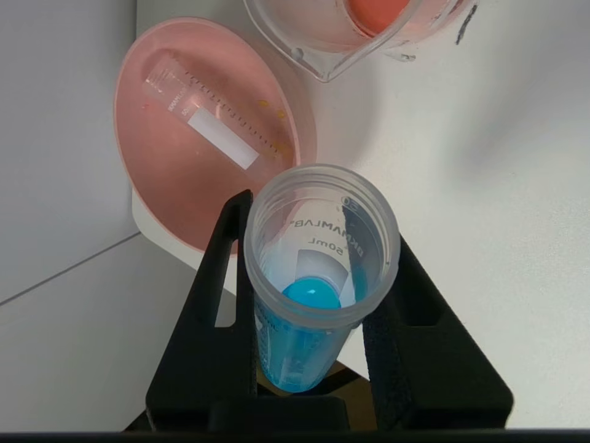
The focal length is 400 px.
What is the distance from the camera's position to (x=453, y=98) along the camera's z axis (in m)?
0.24

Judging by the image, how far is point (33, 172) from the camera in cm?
29.9

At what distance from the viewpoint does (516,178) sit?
24.0cm

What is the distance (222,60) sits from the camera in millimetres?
265

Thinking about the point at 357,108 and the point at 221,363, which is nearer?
the point at 221,363

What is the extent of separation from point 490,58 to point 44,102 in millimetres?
301

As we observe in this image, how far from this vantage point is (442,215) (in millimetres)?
270

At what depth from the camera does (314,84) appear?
27.7 centimetres

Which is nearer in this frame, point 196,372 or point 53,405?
point 196,372

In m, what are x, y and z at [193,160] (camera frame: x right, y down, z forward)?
(-0.082, -0.049, 0.314)

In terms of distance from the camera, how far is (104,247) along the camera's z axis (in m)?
0.41

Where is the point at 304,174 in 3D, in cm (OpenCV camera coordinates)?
(0.2, -1.1, 9.5)

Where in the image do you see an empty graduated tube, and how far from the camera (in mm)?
(209, 117), 260 mm

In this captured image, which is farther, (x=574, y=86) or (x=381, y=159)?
(x=381, y=159)

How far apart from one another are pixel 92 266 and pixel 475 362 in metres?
0.41

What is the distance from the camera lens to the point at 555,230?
0.24 m

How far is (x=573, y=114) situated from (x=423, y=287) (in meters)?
0.19

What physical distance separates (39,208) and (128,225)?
4.58 inches
